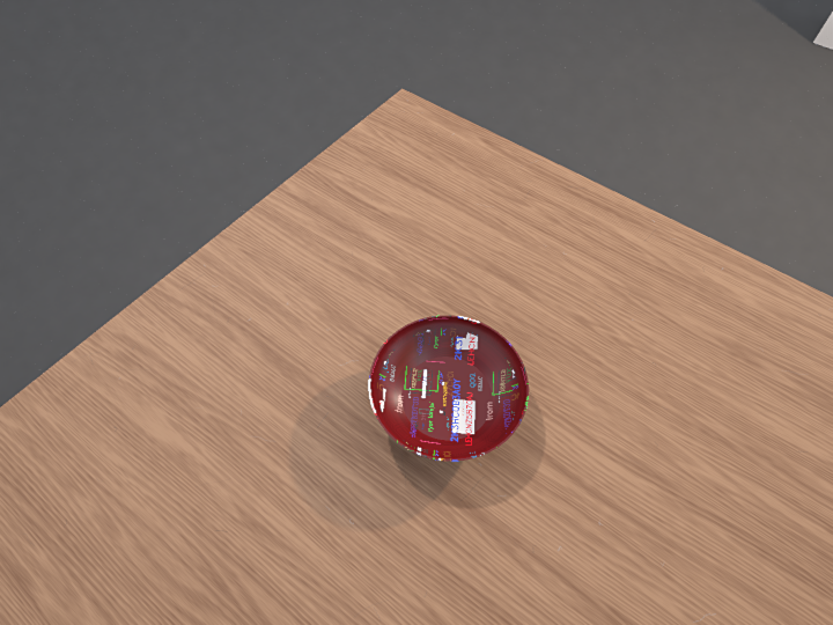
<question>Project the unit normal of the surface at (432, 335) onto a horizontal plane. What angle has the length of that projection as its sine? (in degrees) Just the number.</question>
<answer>45</answer>
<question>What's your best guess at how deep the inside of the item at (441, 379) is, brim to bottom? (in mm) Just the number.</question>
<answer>21</answer>
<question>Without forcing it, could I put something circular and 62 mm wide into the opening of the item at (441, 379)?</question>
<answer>Yep</answer>
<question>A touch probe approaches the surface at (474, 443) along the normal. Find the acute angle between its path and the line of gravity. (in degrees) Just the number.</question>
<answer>40</answer>
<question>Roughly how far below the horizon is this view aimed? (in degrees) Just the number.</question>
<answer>57</answer>
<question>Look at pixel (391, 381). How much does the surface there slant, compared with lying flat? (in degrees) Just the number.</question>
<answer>39</answer>
